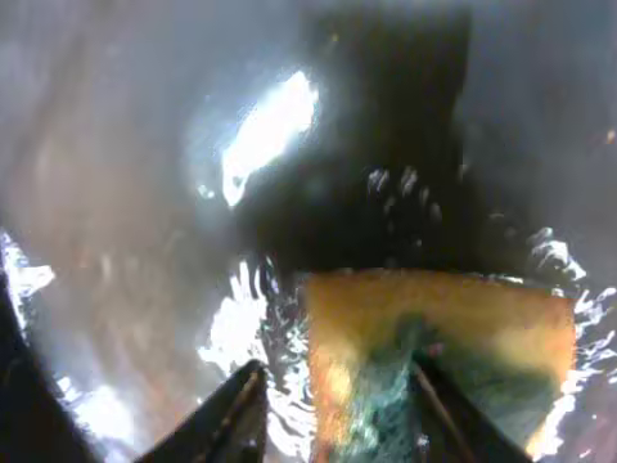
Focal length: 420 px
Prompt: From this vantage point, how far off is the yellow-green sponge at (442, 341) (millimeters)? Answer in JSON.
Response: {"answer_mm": 76}

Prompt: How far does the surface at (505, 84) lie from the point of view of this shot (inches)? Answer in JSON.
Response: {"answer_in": 2.9}

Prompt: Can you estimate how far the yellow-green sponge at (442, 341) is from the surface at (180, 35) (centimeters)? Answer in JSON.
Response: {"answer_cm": 7.8}

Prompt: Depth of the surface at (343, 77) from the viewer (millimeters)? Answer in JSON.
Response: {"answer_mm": 78}

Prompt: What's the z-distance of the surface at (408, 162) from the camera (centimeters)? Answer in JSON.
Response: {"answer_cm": 8.1}

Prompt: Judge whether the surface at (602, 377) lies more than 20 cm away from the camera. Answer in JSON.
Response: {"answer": false}

